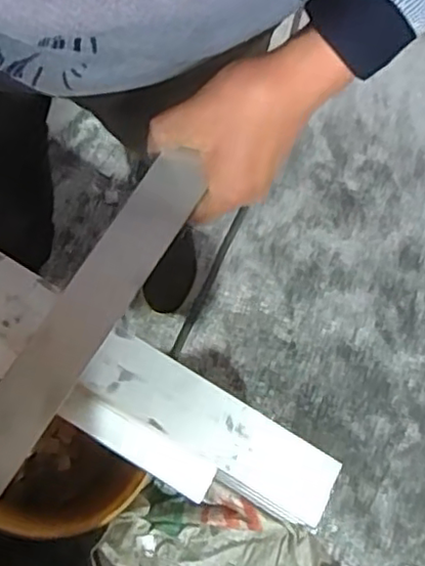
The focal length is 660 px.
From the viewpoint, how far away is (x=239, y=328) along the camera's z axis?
4.189 feet

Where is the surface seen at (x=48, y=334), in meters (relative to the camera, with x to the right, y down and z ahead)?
(-0.106, 0.033, 0.411)

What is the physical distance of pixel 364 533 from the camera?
4.041ft

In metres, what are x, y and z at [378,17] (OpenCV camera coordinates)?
(0.096, -0.158, 0.406)

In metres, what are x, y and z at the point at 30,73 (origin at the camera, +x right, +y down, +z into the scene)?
(-0.120, -0.138, 0.419)

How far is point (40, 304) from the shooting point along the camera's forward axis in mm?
748

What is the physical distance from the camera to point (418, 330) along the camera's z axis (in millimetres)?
1359

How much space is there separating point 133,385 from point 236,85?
443 millimetres

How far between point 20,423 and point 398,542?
103.3 cm

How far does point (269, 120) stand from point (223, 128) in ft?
0.10

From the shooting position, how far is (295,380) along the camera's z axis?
1.27 meters

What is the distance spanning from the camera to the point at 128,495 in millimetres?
838

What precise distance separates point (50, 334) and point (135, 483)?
1.612 ft

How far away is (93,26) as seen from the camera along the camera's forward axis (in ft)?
1.00

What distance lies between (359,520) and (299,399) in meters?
0.24

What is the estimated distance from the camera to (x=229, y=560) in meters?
0.96

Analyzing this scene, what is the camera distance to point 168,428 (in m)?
0.78
